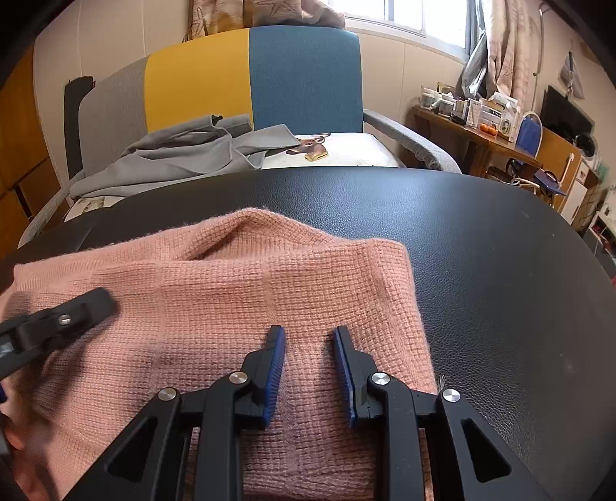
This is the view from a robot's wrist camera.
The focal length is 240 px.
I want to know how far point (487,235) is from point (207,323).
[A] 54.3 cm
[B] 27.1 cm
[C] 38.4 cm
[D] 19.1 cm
B
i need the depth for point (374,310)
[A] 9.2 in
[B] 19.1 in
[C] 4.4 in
C
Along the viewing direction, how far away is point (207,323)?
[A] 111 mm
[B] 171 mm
A
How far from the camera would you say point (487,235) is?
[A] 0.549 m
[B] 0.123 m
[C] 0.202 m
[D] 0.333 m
C
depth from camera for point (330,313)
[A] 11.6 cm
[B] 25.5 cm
A
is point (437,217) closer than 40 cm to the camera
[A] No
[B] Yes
B
